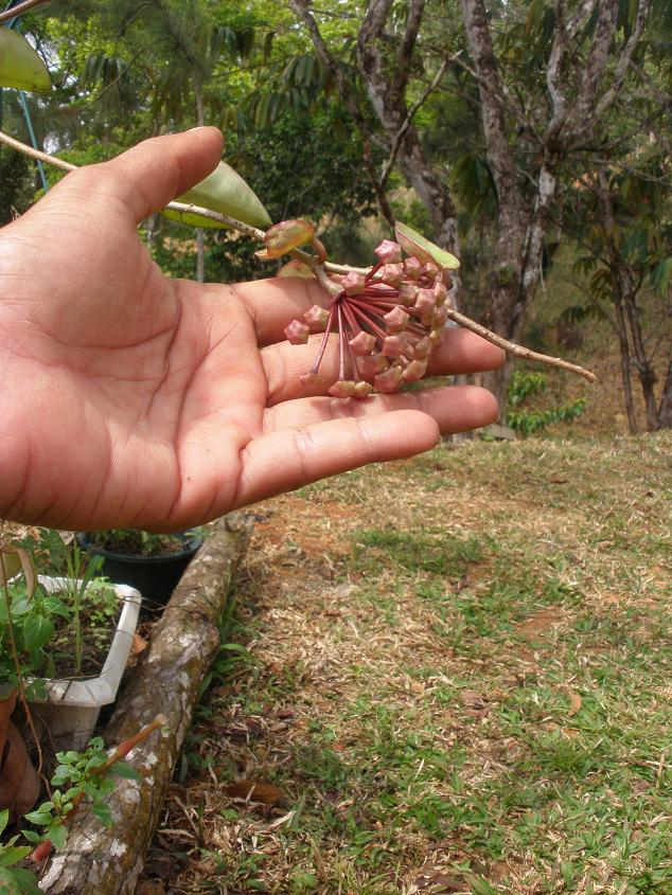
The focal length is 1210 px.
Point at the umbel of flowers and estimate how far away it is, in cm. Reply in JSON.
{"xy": [379, 322], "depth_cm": 45.6}
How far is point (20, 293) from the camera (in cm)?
40.4
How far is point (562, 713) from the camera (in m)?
0.550
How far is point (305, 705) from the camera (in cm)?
56.3
